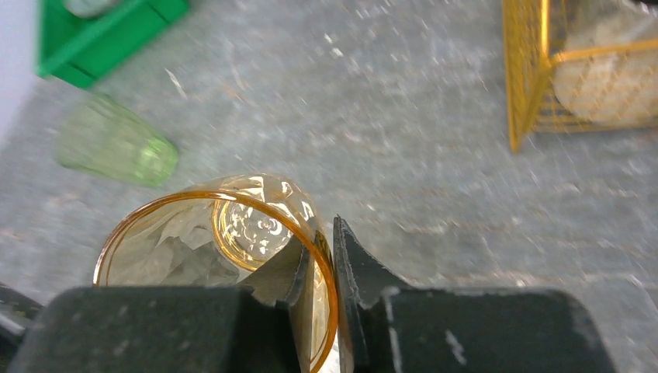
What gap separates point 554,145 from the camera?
0.250 m

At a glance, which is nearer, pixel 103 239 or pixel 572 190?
pixel 572 190

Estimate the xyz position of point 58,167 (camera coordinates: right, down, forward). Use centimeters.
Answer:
(-39.6, -2.9, 48.9)

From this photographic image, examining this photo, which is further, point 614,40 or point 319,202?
point 319,202

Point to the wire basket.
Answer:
(543,70)

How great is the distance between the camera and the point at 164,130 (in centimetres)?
42.6

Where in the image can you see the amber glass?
(248, 209)

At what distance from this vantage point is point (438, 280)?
0.823ft

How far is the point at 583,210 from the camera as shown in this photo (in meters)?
0.231

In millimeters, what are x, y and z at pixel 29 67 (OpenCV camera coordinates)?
(-587, -235, 654)

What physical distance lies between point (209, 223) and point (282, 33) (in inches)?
12.46

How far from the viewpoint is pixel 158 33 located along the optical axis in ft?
1.633

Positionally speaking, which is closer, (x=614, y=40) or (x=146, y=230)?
(x=146, y=230)

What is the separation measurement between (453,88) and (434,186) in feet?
0.304

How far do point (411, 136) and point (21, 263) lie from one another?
0.531 meters

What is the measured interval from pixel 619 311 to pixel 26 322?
0.592 metres

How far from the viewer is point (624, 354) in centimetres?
20.0

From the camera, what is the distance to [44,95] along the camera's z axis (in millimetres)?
578

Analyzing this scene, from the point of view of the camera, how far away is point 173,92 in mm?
445
